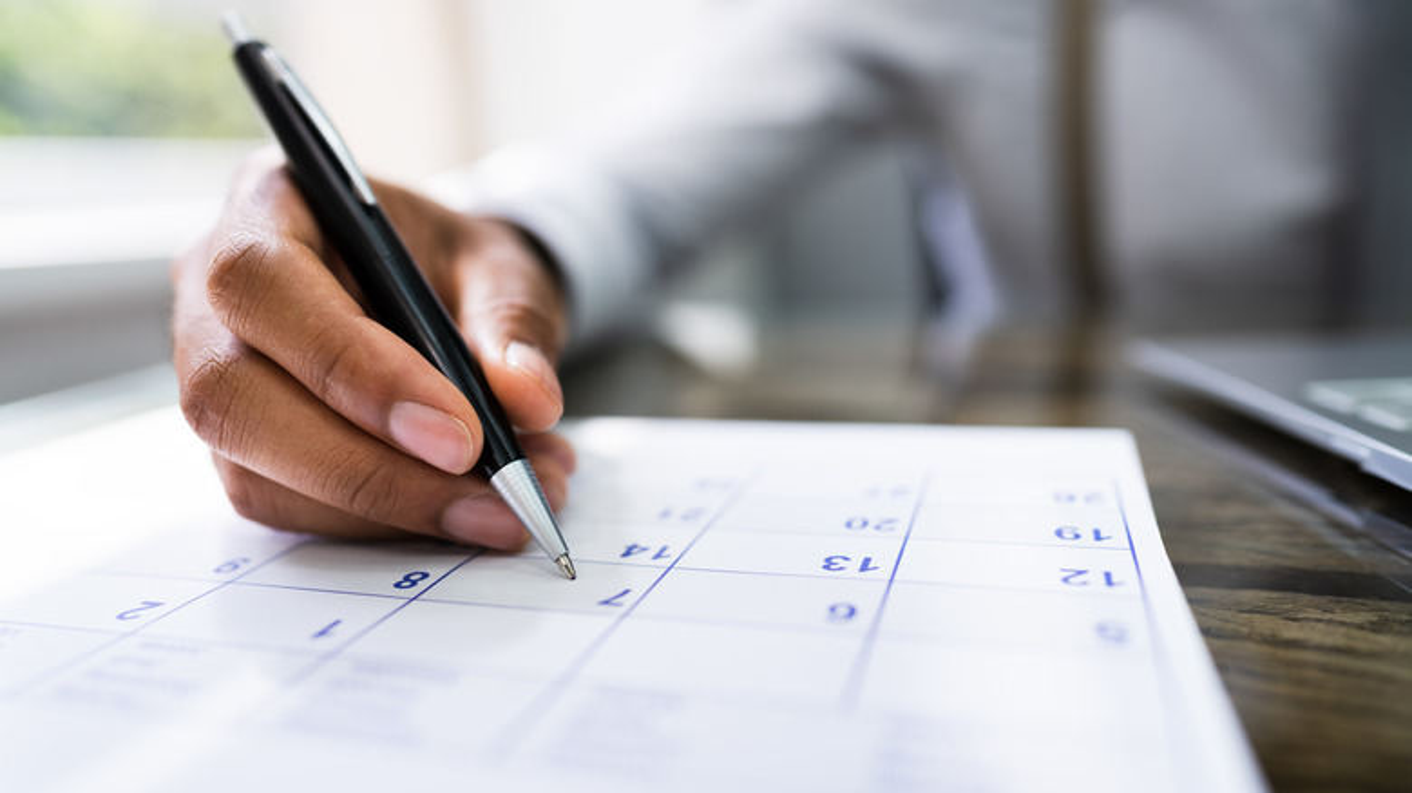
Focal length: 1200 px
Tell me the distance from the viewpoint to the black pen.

Approximately 23.6 cm

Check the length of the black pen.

Approximately 13.3 cm

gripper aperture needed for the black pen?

Approximately 1.1 cm

